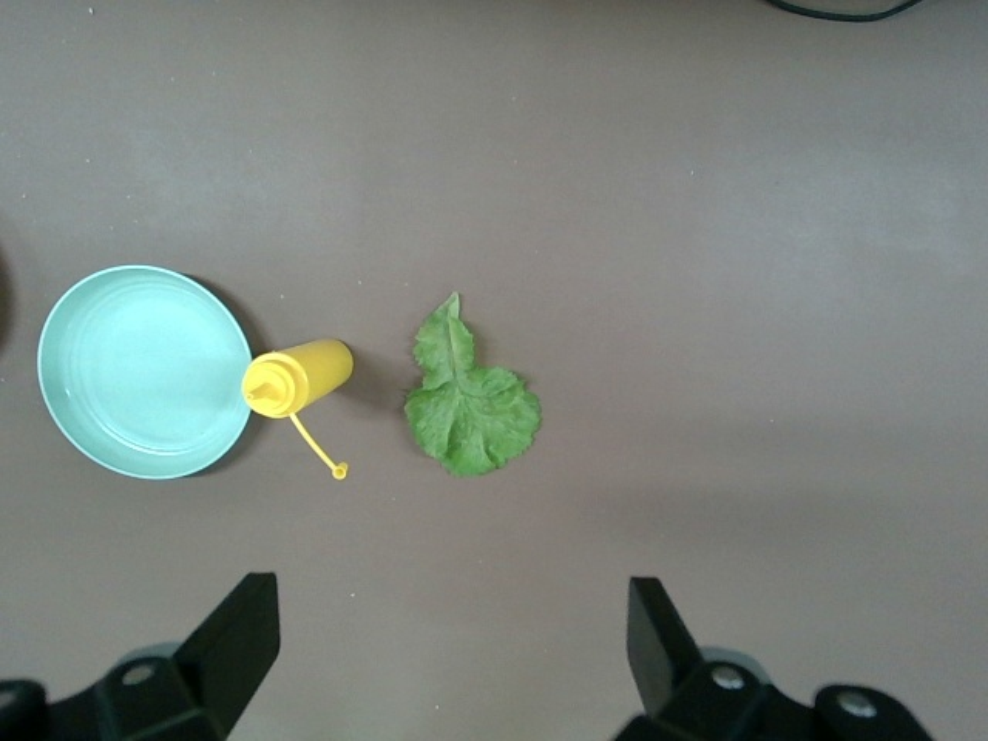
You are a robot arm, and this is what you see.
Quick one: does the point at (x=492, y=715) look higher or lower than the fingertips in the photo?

Lower.

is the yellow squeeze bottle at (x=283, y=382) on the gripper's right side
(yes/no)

No

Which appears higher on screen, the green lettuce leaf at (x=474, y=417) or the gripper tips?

The green lettuce leaf at (x=474, y=417).

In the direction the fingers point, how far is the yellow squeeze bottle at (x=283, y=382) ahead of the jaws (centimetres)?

25.6 cm forward.

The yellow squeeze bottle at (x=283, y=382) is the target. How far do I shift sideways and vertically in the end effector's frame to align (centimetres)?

13.5 cm left, 2.4 cm up.

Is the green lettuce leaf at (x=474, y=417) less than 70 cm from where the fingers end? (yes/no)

Yes

